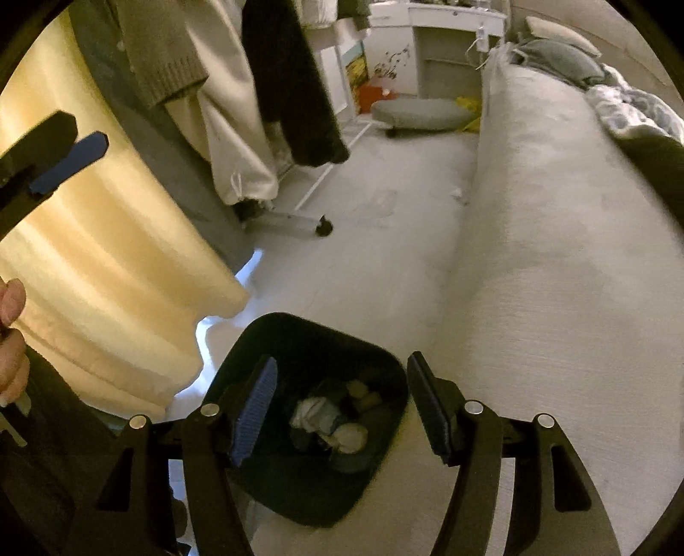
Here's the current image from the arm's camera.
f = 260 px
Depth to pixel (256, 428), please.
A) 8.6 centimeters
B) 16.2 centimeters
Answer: A
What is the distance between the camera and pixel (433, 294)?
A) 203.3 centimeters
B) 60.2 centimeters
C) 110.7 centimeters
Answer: B
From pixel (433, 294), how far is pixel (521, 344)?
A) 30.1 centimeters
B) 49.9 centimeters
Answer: B
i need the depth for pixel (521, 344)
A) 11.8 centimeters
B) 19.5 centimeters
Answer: A
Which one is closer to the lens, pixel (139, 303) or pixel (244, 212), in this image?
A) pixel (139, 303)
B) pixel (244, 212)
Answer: A
